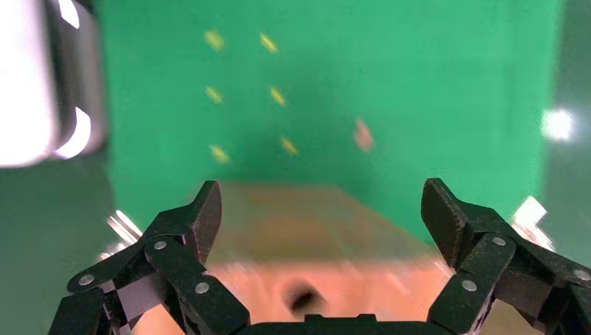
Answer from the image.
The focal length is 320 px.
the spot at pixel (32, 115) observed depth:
38.0 centimetres
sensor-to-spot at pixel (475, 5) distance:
38.9 centimetres
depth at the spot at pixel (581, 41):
40.3 centimetres
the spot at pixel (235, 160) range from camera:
40.2 centimetres
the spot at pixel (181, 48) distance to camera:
37.8 centimetres
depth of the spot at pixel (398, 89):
39.9 centimetres
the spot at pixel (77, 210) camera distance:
40.1 centimetres
